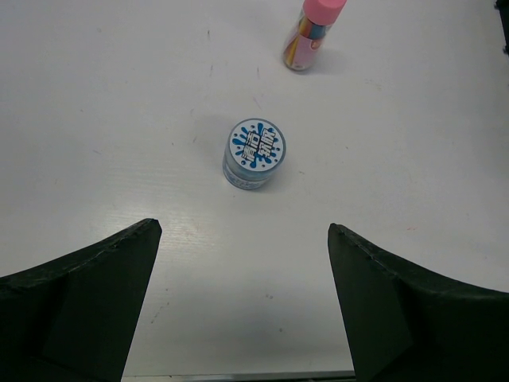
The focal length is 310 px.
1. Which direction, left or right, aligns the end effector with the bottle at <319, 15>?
right
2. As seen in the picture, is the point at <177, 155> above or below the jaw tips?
above
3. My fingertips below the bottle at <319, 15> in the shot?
yes
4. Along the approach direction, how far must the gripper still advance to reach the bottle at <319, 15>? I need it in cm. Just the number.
28.4
